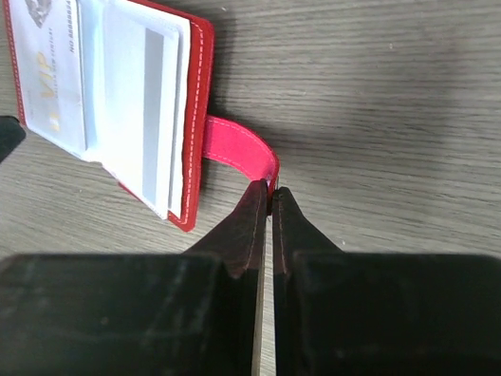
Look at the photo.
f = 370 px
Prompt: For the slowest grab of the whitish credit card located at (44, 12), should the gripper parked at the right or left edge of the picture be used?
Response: right

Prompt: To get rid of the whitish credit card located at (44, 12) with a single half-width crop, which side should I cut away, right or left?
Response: left

